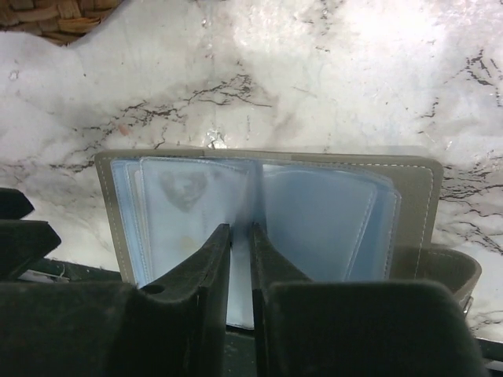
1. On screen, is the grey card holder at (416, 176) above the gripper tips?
Yes.
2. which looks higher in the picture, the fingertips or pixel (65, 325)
The fingertips.
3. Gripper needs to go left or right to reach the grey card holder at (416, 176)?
Right.
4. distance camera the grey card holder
~128 millimeters.
